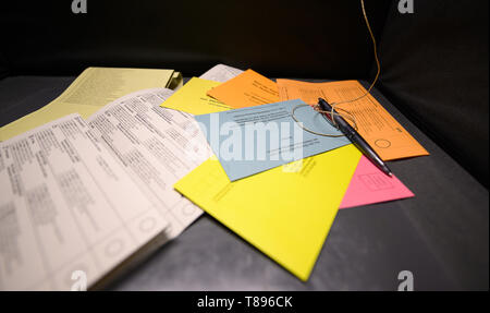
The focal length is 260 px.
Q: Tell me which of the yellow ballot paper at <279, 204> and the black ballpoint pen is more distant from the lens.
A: black ballpoint pen
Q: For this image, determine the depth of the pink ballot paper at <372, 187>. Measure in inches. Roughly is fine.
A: 10
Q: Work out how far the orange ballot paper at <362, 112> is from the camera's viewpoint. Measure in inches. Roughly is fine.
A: 14
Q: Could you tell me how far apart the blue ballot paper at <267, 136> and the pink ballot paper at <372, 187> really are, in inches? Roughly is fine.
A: 5
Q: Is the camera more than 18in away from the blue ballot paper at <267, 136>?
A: No
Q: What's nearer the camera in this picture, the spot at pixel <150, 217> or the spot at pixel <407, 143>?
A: spot at pixel <150, 217>
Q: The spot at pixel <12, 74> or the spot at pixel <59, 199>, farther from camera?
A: spot at pixel <12, 74>
